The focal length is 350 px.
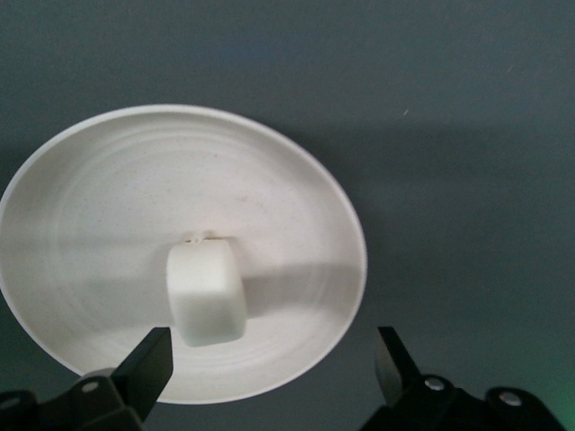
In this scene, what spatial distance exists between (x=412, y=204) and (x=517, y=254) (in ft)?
0.310

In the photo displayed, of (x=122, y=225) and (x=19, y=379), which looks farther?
(x=19, y=379)

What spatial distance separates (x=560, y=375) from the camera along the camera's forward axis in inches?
12.07

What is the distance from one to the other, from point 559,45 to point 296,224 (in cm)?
17.2

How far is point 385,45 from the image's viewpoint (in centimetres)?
17.6

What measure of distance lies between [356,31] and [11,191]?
0.184 metres

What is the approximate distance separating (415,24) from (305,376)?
9.90 inches

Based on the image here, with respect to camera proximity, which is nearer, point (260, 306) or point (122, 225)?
point (122, 225)

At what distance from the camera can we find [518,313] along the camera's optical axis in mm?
269

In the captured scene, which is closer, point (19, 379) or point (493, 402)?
point (493, 402)

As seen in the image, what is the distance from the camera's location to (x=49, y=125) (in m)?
0.179

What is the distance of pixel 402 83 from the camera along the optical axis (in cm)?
18.5

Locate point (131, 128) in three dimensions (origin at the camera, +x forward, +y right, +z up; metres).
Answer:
(0.168, -0.077, 0.043)

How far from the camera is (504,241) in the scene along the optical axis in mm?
237

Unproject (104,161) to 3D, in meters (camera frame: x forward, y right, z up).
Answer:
(0.182, -0.098, 0.029)

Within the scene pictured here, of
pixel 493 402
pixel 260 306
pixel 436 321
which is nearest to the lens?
pixel 493 402

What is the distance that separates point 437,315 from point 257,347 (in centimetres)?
13.7

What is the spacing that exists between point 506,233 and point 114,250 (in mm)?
255

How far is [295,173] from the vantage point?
191 millimetres

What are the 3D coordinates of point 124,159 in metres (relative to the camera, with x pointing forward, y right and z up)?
(0.184, -0.088, 0.031)

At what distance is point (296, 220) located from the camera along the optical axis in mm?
209

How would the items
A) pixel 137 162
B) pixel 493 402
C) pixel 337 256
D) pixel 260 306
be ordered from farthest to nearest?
pixel 260 306 → pixel 337 256 → pixel 137 162 → pixel 493 402

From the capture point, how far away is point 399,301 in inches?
9.90
